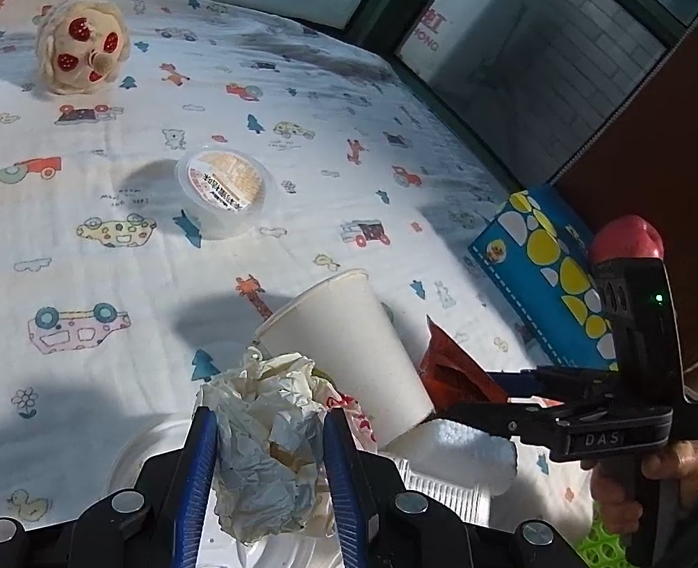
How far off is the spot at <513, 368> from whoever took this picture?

14.4 inches.

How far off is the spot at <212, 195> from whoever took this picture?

9.8 inches.

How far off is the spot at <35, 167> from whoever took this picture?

8.6 inches.

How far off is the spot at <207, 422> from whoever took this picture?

4.0 inches.

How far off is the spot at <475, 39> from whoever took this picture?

34.6 inches.

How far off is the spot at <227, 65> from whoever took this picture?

17.3 inches.

